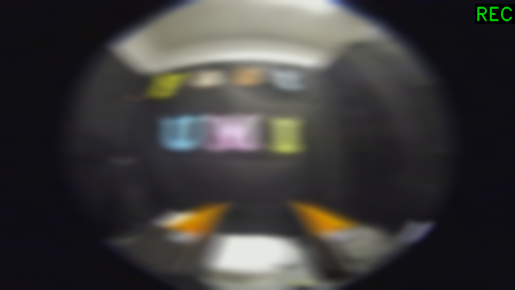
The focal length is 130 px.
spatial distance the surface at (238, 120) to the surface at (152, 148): 80.3 cm.
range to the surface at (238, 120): 101.4 cm.
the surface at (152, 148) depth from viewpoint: 88.2 cm.
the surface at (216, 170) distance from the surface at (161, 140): 57.5 cm.
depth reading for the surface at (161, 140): 90.7 cm.
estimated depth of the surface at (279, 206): 94.6 cm.
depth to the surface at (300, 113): 111.4 cm.
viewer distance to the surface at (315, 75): 123.3 cm.
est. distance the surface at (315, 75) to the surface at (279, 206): 158.3 cm.
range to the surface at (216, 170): 91.7 cm.
